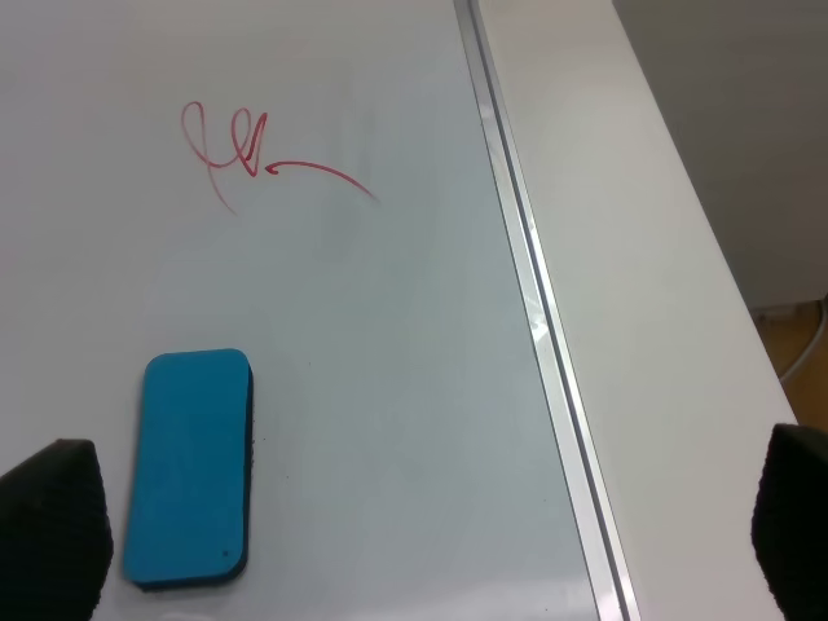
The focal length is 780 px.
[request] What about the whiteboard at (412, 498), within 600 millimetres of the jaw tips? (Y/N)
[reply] Y.
